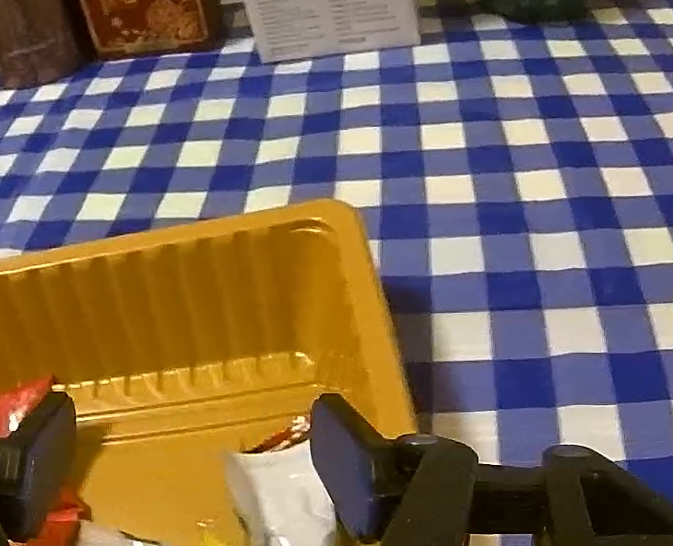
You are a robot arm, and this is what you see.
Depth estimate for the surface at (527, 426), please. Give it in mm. About 281 millimeters
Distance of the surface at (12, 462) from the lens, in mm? About 89 millimeters
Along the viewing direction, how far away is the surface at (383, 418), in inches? About 8.7 inches
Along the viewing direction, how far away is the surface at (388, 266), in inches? About 14.2 inches
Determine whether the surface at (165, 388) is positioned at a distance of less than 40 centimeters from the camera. Yes
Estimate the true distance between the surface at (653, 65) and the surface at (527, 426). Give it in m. About 0.335 meters
